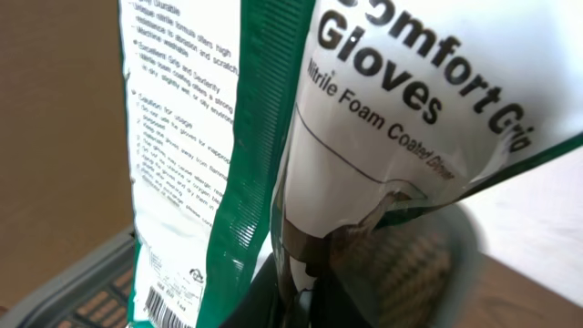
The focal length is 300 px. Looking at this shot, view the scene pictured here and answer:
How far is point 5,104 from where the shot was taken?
0.307 m

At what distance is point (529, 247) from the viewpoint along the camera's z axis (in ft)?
1.682

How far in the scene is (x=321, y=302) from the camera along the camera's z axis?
65 millimetres

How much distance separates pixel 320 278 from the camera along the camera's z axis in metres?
0.075

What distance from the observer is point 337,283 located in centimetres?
7.2

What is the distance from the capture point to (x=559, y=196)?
45.1cm

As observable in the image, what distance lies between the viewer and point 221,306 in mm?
148

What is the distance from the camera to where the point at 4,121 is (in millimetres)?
312

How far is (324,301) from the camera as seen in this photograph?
64 millimetres
